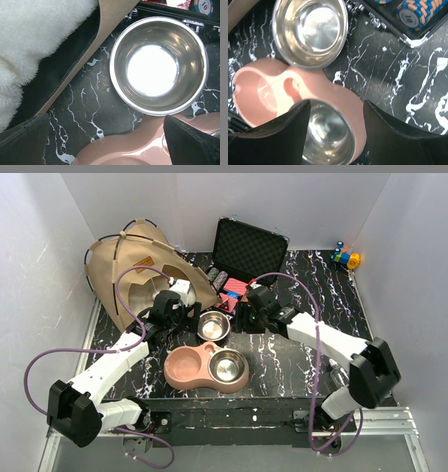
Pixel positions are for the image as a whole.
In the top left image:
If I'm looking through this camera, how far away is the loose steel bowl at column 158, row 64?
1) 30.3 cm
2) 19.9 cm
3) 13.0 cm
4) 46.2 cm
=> 1) 30.3 cm
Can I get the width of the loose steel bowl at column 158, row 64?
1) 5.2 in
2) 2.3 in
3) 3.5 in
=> 1) 5.2 in
